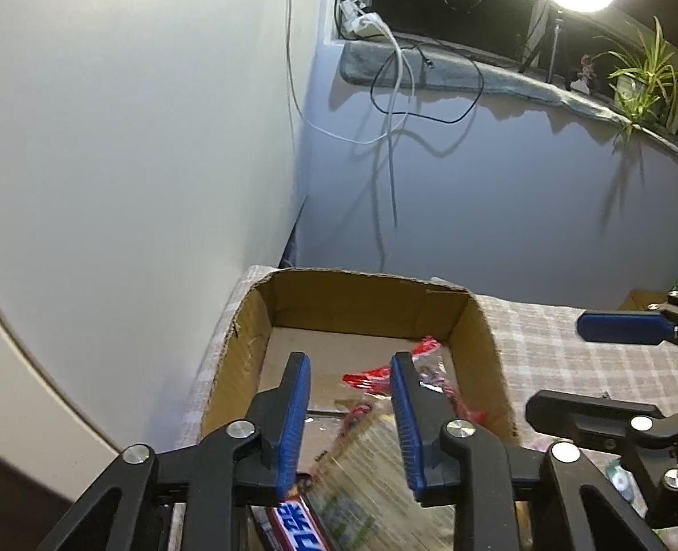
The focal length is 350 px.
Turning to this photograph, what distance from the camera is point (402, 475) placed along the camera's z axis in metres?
0.140

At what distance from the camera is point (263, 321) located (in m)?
0.267

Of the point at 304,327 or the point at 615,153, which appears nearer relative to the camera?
the point at 304,327

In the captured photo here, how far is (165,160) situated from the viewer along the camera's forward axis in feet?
0.591

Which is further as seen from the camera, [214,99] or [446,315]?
[446,315]

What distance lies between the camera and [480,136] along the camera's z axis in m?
0.601

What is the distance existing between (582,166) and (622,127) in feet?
0.445

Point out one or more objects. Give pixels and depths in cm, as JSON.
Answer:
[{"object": "chocolate bar", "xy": [311, 544], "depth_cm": 13.0}]

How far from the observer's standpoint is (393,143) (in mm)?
637

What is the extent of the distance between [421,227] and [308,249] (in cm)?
26.6

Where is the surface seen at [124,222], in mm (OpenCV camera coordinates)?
(-108, -26, 151)

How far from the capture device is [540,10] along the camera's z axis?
2.931 ft

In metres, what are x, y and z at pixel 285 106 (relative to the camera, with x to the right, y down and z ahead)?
(-0.072, -0.223, 0.422)

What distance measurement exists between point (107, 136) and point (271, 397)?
0.429 ft

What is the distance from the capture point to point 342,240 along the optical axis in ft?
2.612

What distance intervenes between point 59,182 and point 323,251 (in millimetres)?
726

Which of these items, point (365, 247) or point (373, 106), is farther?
point (365, 247)

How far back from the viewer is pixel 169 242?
204 mm
